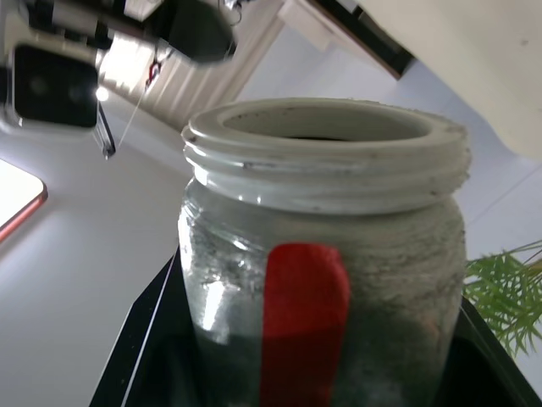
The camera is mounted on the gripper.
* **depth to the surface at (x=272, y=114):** 0.074 metres
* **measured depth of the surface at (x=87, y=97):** 0.183 metres
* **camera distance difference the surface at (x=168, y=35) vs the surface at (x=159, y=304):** 0.113 metres
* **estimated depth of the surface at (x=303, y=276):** 0.059 metres
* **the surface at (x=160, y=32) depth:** 0.177 metres
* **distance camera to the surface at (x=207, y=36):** 0.182 metres
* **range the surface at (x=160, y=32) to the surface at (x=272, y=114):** 0.138 metres
